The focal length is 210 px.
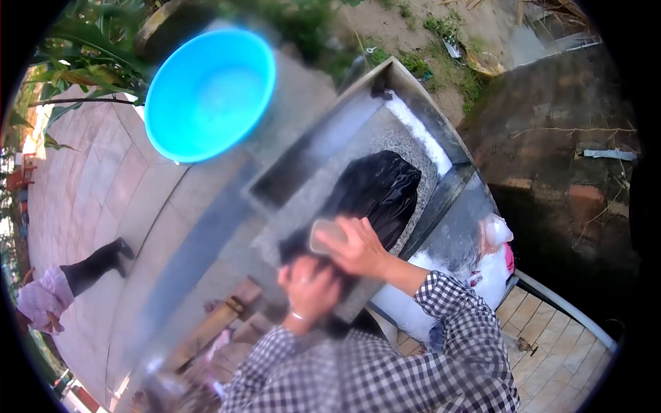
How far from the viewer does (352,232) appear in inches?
15.59

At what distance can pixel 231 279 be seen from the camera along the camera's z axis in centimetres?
117.4

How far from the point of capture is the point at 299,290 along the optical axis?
39.0 cm

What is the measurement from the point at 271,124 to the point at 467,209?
633 mm

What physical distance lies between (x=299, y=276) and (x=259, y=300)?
1011 millimetres

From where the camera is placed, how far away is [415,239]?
0.536 m

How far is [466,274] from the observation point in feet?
1.833

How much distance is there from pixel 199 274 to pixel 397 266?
1.293 meters

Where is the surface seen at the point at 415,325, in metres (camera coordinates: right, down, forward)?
(0.288, 0.369, 0.533)

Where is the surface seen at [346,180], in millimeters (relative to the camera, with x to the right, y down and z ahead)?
(55, -59, 477)

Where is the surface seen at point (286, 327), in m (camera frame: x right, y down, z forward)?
(-0.072, 0.242, 0.370)

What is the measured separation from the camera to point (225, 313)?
3.776 feet

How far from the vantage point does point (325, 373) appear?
0.209 metres

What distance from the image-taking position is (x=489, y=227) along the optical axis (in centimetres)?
54.8

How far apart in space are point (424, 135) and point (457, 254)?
15.19 inches

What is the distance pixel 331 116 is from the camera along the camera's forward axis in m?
0.578

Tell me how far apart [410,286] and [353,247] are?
13.7 centimetres
